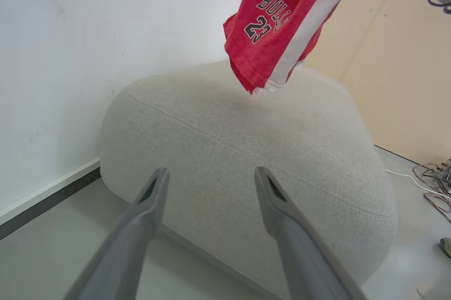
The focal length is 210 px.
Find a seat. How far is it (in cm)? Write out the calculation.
Pixel: (232, 135)
Edge pixels: (128, 86), (393, 242)
Span in the image = √((393 - 128)² + (242 - 86)²) = 308 px
Physical span ≈ 51.4 cm
Depth = focal length × physical span / span in the image = 210 × 51.4 / 308 = 35.0 cm
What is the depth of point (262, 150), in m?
0.33
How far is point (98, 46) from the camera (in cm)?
44.0
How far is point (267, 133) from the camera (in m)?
0.35
